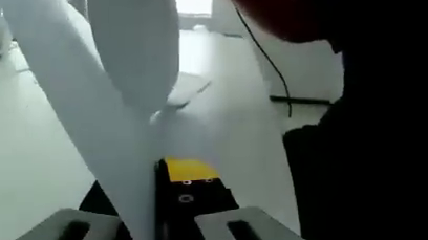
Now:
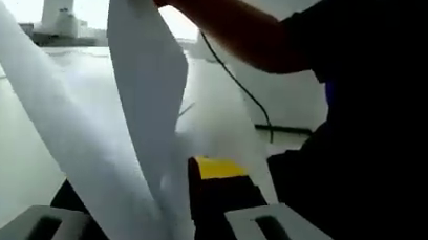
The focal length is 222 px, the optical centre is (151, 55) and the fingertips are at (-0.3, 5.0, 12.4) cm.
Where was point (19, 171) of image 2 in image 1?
[46, 167]
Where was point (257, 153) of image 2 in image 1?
[273, 132]
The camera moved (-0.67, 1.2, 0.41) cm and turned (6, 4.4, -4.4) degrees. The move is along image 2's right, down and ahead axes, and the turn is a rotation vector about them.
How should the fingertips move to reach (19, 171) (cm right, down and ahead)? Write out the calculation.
In image 1: (46, 167)
Lens distortion: too large to triangulate
Depth by eye ≈ 16.0 cm
Right of the camera ≈ -12.5 cm
Down from the camera ≈ 10.9 cm
From the fingertips = (right, down, depth) - fingertips = (-12.5, 10.9, 16.0) - (-0.3, 5.0, 12.4) = (-12.2, 5.9, 3.6) cm
Between the fingers? no
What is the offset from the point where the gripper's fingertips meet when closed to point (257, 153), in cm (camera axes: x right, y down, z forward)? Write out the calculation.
In image 1: (273, 132)
Lens distortion: too large to triangulate
Depth by eye ≈ 24.9 cm
Right of the camera ≈ 14.0 cm
Down from the camera ≈ 13.0 cm
From the fingertips = (right, down, depth) - fingertips = (14.0, 13.0, 24.9) - (-0.3, 5.0, 12.4) = (14.3, 8.0, 12.5) cm
Between the fingers? no
